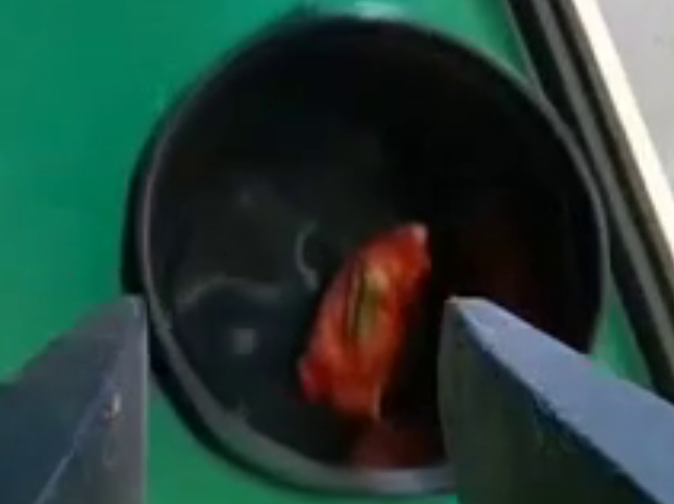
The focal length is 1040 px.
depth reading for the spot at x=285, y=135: 399 mm
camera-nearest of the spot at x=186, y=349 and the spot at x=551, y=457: The spot at x=551, y=457
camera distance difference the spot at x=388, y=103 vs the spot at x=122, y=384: 291 mm
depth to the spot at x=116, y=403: 84 mm
